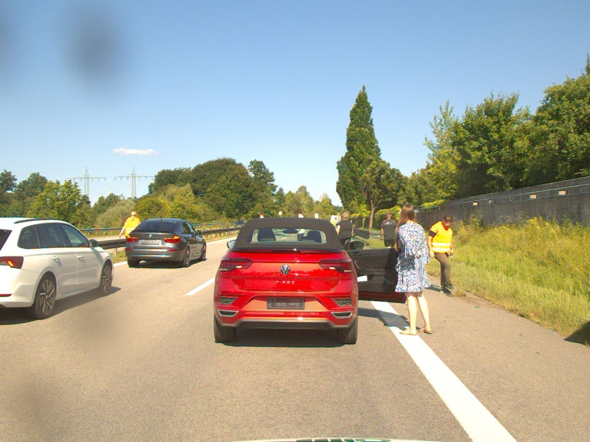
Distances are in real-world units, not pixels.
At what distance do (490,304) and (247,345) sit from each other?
19.3ft

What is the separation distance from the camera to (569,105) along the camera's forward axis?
68.5 feet

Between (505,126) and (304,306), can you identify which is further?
(505,126)

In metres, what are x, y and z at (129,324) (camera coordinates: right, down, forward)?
(-2.41, 1.44, 8.78)

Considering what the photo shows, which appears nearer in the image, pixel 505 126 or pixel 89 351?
pixel 89 351

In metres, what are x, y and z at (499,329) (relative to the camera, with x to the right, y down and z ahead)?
(2.95, 1.49, 8.50)

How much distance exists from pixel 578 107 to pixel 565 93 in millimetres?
781

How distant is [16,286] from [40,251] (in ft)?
2.74

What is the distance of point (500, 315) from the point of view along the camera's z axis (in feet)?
32.2

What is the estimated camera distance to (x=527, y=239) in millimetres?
20026

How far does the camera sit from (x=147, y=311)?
9.88 metres

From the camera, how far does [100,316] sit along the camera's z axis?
9335mm

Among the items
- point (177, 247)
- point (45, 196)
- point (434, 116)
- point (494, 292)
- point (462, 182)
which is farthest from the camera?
point (45, 196)

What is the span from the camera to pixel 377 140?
6538 cm

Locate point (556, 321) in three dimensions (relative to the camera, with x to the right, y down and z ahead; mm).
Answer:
(4025, 1472, 9047)

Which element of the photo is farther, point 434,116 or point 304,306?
point 434,116

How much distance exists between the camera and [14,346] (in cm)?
715

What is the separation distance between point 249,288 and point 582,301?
7.13m

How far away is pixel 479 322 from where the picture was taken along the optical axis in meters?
9.15

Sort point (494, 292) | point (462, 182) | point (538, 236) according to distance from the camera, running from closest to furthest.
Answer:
point (494, 292)
point (538, 236)
point (462, 182)

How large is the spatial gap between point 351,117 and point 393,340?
5917 centimetres

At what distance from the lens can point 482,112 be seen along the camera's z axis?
29532 millimetres

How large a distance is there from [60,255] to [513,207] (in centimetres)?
1999
